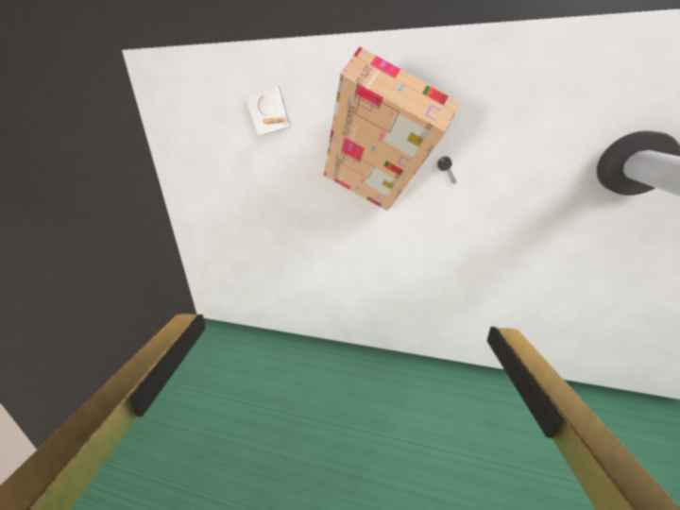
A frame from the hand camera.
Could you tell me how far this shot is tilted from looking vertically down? 30 degrees
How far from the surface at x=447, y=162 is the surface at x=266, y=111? 335 mm
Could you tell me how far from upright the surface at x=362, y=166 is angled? 47 degrees
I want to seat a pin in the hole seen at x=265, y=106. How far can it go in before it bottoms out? 5 mm
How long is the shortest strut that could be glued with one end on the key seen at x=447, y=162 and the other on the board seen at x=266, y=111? 271 mm
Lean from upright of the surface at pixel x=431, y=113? 43 degrees
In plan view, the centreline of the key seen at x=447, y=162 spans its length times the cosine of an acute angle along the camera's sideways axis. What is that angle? 56 degrees
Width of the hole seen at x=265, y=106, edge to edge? 33 mm
